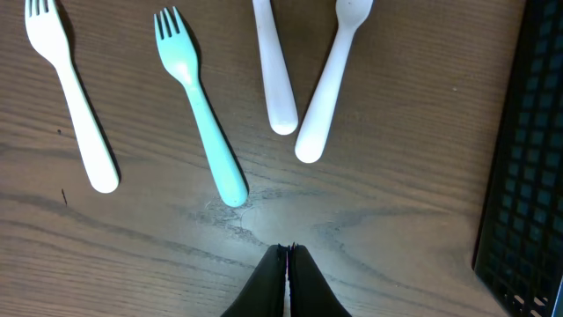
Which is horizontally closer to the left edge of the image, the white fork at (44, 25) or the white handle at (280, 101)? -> The white fork
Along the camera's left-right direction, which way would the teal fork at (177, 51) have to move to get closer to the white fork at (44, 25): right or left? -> Left
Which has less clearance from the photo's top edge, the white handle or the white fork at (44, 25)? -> The white fork
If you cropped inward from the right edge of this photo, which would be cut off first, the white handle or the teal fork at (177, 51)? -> The white handle
